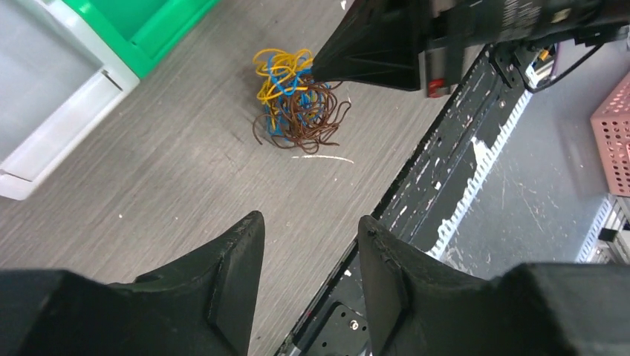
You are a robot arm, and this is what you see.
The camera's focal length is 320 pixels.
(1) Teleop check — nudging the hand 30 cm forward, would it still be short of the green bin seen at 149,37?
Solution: No
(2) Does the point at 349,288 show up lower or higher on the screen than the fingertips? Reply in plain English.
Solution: In the image, the point at 349,288 appears lower than the fingertips.
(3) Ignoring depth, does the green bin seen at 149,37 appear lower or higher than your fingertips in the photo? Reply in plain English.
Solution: The green bin seen at 149,37 is higher in the photo.
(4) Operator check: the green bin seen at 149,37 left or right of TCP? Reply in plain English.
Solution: To line up with the green bin seen at 149,37, the gripper must shift left.
